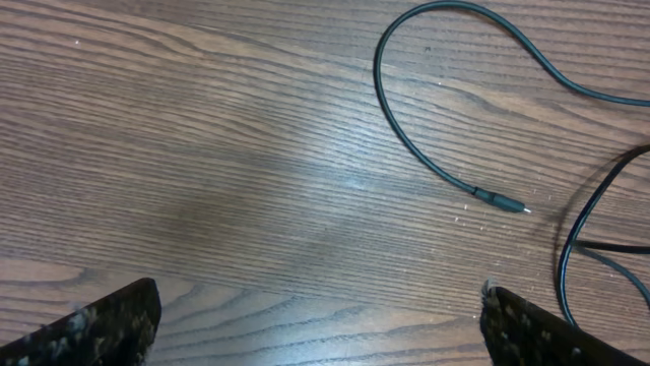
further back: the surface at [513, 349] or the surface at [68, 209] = The surface at [68, 209]
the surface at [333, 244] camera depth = 224 mm
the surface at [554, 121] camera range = 235 mm
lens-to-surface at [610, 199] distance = 243 mm
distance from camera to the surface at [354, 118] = 221 mm
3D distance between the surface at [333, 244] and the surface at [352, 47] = 132 mm
